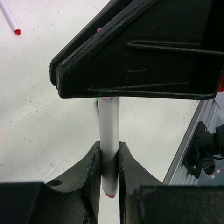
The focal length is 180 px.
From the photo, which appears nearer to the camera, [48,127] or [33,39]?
[48,127]

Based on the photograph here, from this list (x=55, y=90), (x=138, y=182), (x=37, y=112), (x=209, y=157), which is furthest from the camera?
(x=209, y=157)

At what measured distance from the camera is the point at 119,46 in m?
0.080

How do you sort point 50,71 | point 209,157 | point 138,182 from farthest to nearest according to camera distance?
point 209,157 → point 50,71 → point 138,182

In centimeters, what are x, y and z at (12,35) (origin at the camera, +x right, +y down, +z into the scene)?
(-16.7, -12.8, 31.5)

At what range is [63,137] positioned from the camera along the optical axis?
12.36 inches

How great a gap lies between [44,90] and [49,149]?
102 millimetres

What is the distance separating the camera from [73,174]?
0.083 metres

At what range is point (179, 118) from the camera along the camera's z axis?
54.8 cm

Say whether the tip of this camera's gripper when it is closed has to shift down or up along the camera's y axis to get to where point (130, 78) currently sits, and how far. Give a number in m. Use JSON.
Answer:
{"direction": "up", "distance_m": 0.042}

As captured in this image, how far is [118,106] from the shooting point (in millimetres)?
109

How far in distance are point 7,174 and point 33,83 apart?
0.146 meters

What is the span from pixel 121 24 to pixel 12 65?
28.1cm

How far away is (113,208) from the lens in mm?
327

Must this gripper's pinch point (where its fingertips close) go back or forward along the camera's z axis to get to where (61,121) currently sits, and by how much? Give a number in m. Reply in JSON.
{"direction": "forward", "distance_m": 0.172}

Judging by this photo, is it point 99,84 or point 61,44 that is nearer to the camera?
point 99,84

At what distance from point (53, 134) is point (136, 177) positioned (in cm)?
25.1

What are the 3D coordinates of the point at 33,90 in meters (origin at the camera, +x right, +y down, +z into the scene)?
(-0.129, -0.035, 0.308)

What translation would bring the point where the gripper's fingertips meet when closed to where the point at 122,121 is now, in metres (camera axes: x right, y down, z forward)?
(0.023, -0.004, 0.256)

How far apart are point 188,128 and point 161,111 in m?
0.137

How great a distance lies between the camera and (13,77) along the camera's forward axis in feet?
0.968

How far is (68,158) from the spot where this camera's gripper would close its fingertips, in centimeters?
18.2

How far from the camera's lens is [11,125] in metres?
0.272

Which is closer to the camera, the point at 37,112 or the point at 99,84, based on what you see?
the point at 99,84

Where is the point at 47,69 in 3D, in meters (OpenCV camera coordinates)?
(-0.116, -0.076, 0.334)

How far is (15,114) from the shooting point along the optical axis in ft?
0.919
